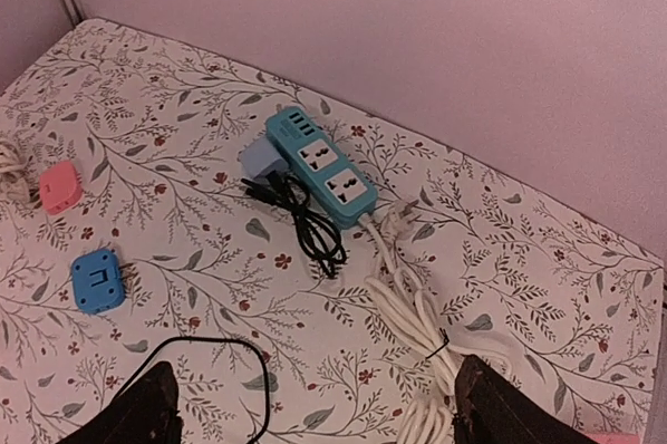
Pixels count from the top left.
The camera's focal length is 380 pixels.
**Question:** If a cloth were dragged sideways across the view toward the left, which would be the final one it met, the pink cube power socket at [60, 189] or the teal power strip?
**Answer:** The pink cube power socket.

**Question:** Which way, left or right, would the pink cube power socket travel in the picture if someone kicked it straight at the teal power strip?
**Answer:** Right.

